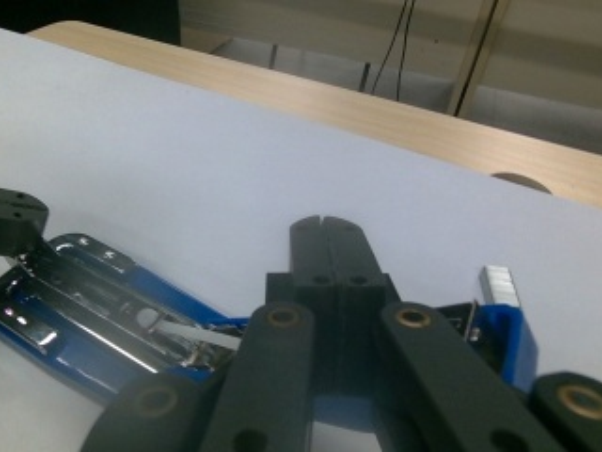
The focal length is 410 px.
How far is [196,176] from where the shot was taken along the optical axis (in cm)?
25.8

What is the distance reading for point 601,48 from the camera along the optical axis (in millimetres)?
1101

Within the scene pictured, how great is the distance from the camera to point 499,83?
4.140 ft

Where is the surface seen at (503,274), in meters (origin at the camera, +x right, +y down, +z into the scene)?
(0.100, 0.024, 0.205)

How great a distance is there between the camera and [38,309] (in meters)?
0.166

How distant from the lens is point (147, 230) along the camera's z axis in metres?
0.224

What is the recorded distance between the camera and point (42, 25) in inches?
31.37

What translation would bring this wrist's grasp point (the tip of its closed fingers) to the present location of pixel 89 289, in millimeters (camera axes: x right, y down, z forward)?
(-92, 20, 52)

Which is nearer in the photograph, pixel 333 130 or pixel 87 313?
pixel 87 313

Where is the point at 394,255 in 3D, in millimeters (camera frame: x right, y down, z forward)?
(49, 16, 219)

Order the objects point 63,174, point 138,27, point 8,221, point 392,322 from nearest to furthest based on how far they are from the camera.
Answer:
1. point 392,322
2. point 8,221
3. point 63,174
4. point 138,27

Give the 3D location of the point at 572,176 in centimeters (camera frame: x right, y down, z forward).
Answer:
(20.3, -3.7, 31.1)

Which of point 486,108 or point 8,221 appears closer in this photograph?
point 8,221

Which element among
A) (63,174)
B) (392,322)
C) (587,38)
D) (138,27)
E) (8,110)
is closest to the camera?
(392,322)

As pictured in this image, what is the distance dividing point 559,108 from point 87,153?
137.8cm

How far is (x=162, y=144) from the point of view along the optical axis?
281 millimetres

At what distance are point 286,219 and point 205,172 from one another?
6.6 cm

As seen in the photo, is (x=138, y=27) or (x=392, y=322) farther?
(x=138, y=27)

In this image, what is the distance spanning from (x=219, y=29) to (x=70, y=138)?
4.266ft

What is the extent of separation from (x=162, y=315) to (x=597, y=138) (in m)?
1.480

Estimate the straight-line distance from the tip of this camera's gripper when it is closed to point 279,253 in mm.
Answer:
106

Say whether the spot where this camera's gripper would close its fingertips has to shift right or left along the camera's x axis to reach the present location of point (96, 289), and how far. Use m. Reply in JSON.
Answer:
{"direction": "left", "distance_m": 0.089}

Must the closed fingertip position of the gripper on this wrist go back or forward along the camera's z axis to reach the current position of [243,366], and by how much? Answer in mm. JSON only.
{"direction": "back", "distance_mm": 56}

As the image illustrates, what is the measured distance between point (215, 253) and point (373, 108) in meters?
0.223

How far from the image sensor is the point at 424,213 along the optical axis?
24.3 centimetres

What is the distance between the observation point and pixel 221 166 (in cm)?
26.5
